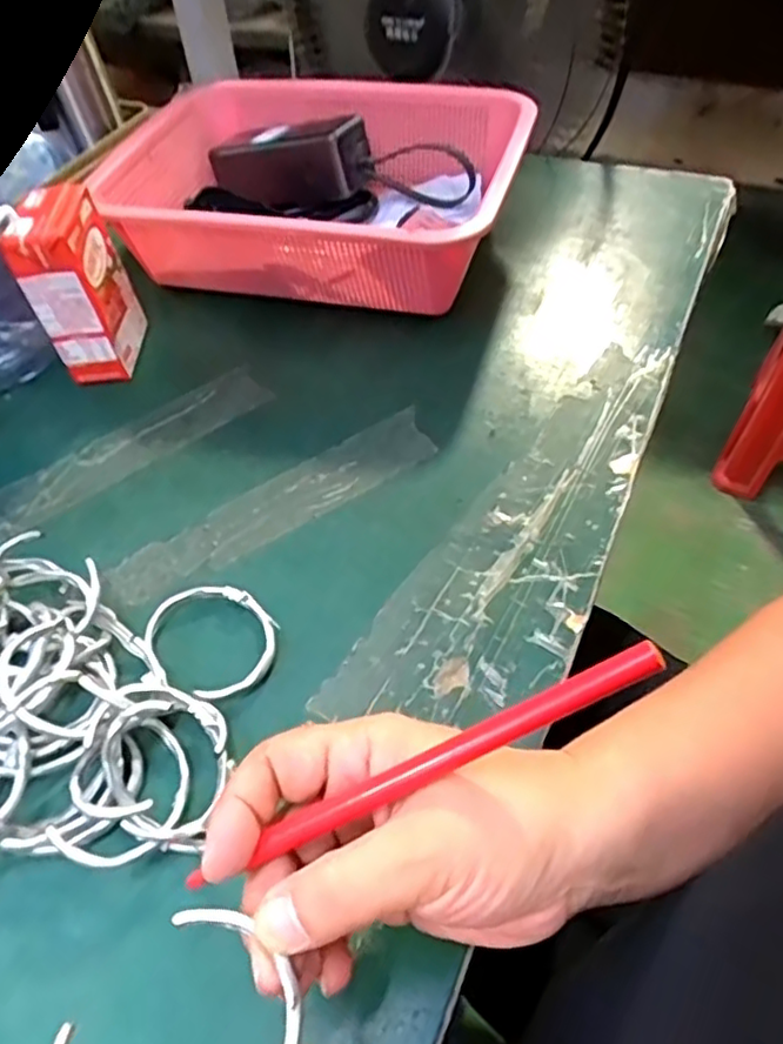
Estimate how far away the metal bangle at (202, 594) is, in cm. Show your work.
Edge pixels: (142, 643), (277, 643)
Actual size: about 6.7 cm
Apparent size = 277 - 142 = 135 px
Focal length: about 710 px
Depth = focal length * actual size / apparent size = 710 * 6.7 / 135 = 35.2 cm
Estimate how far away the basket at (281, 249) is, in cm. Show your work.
Edge pixels: (87, 178), (501, 206)
Actual size: about 31.8 cm
Apparent size = sqrt((501 - 87)^2 + (206 - 178)^2) = 415 px
Depth = focal length * actual size / apparent size = 710 * 31.8 / 415 = 54.4 cm
